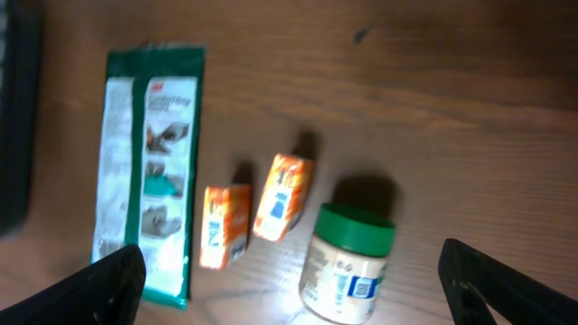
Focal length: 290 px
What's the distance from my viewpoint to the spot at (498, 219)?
The depth is 0.253 metres.

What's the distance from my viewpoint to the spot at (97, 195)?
The depth is 0.362 metres.

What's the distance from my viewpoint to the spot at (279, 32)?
The depth is 0.308 metres.

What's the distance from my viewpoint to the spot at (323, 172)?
The depth is 0.295 metres.

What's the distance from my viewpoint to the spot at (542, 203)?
The depth is 0.244 metres.

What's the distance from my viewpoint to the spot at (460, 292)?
The depth is 0.085 metres.

